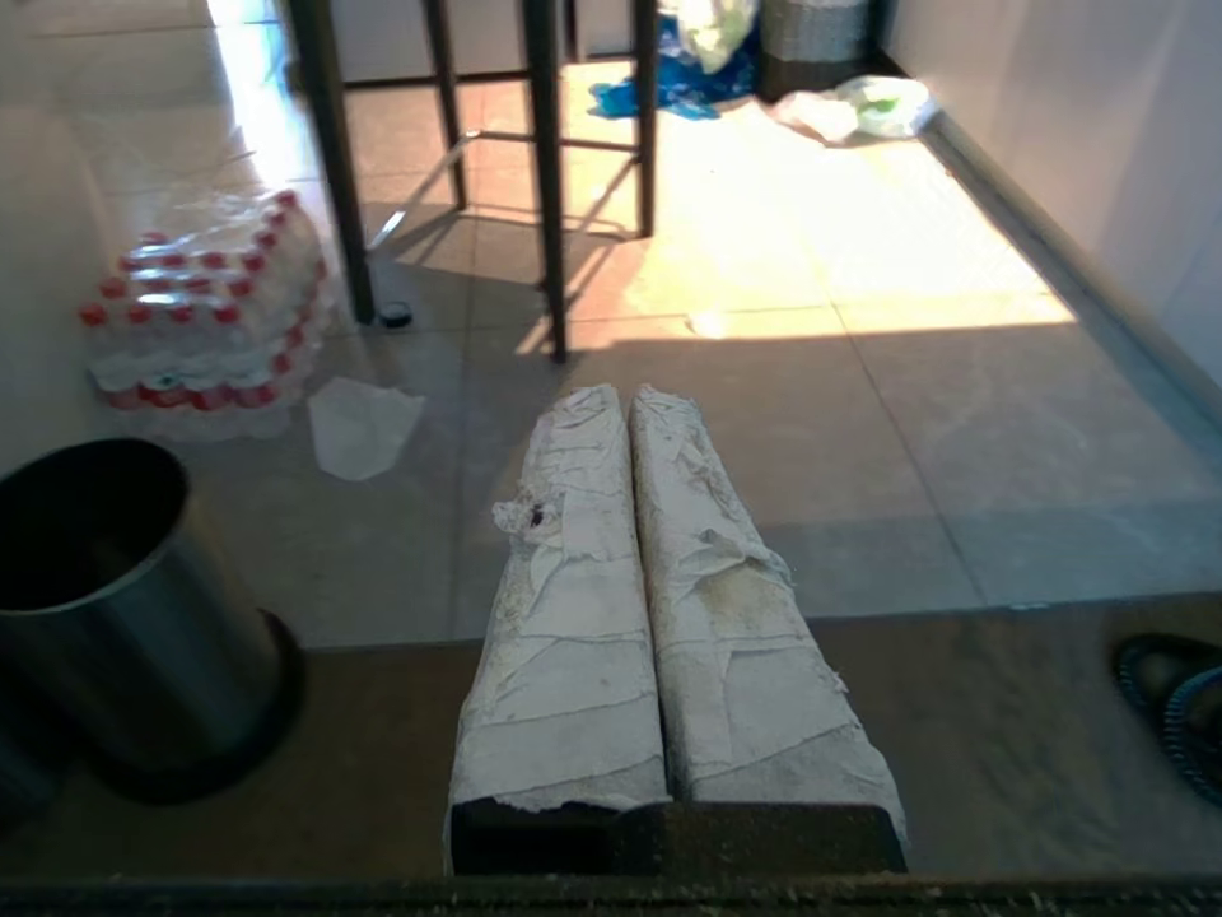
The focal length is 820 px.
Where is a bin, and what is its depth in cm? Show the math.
Position in the image: (88, 564)
Endpoints: (24, 468), (252, 766)
Apparent span = sqrt((252 - 24)^2 + (766 - 468)^2) = 375 px
True span: about 36.0 cm
Depth = focal length * true span / apparent span = 820 * 36.0 / 375 = 78.7 cm
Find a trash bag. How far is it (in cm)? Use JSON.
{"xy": [694, 87], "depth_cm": 200.6}
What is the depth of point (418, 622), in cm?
95.8
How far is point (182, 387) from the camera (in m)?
1.129
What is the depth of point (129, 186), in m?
1.834
